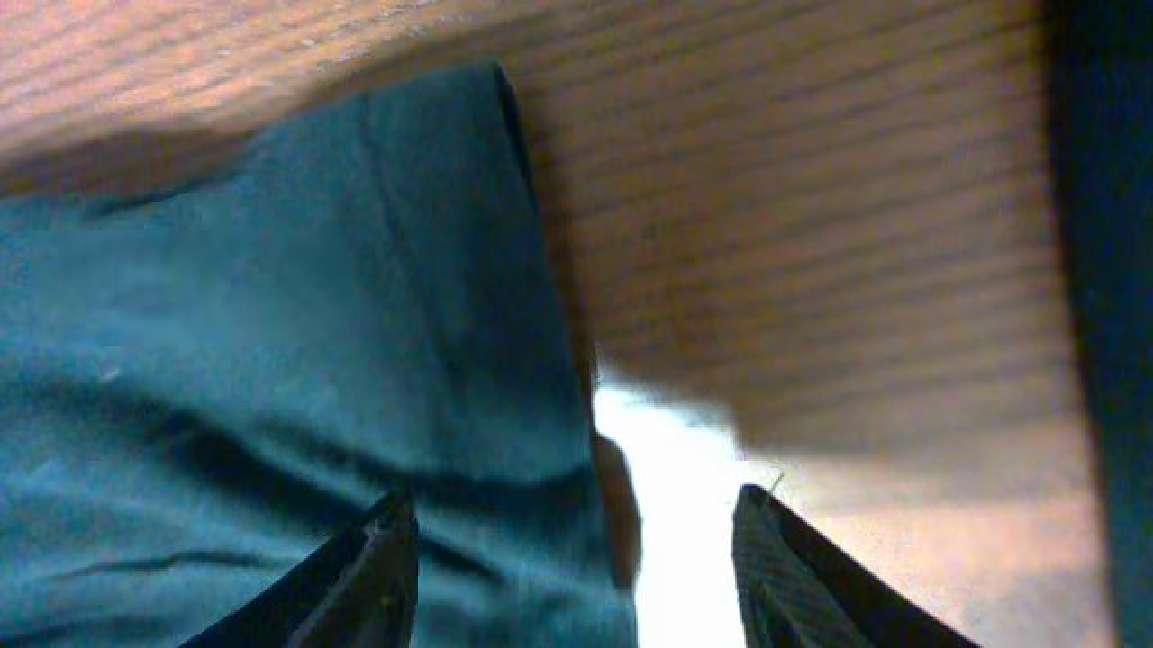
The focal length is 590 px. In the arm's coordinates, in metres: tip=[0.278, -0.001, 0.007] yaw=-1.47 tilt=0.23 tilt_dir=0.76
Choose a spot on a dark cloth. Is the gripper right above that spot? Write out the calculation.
Dark cloth: pixel (1103, 29)
Where the gripper would land: (584, 478)
Gap right in the picture ≈ 0.073 m
Gap up in the picture ≈ 0.078 m
Picture right, in the arm's axes = (cos(yaw), sin(yaw)) = (cos(-1.47), sin(-1.47)) = (0.101, -0.995)
Picture up, in the arm's axes = (-sin(yaw), cos(yaw)) = (0.995, 0.101)
Move = gap right × picture right + gap up × picture up = 0.073 × (0.101, -0.995) + 0.078 × (0.995, 0.101) = (0.085, -0.065) m
Target = tip + move = (0.278, -0.001) + (0.085, -0.065) = (0.363, -0.066) m
Distance to move = √(0.085² + (-0.065)²) = 0.107 m
Lined up (within 0.02 m)? 0.107 ≥ 0.02, so no
